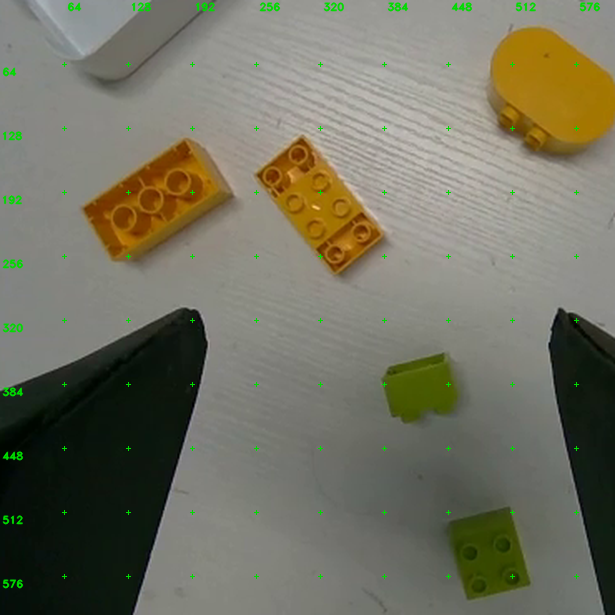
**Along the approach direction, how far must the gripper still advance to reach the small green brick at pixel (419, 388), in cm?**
Approx. 5.9 centimeters

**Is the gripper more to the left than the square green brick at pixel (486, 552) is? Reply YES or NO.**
YES

